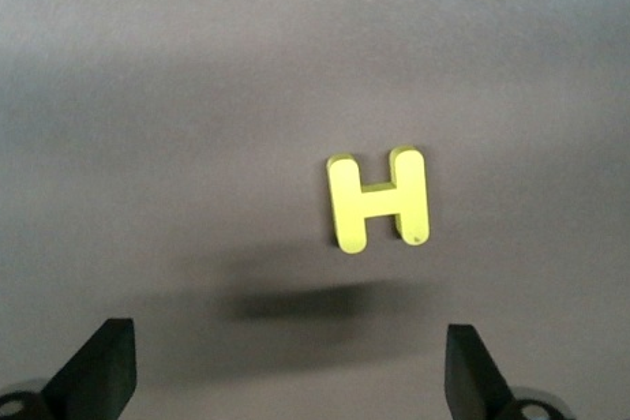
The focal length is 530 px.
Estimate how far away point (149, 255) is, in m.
0.174
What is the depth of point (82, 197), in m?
0.168
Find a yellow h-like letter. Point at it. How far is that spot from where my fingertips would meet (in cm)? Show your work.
Where the fingertips would meet: at (291, 348), depth ~ 16.4 cm
Yellow h-like letter: at (400, 198), depth ~ 16.5 cm
Ahead = object depth - fingertip depth = 16.5 - 16.4 = 0.1 cm
Right of the fingertips ~ 3.4 cm
Down from the fingertips ~ -4.7 cm
Distance = sqrt(ahead**2 + right**2 + down**2) = sqrt(0.1**2 + 3.4**2 + (-4.7)**2) = 5.8 cm
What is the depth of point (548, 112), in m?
0.169
